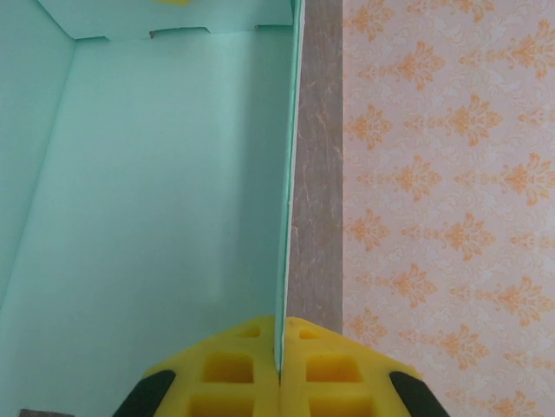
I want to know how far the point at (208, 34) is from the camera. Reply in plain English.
0.149 m, roughly.

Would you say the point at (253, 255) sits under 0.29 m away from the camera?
yes

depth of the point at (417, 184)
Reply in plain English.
0.441 m or so.

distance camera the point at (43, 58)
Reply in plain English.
0.136 m, roughly.

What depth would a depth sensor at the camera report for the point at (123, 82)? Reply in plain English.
About 0.147 m from the camera.

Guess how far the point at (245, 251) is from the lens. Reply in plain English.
Somewhere near 0.129 m.

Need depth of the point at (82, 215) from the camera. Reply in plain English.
About 0.138 m.

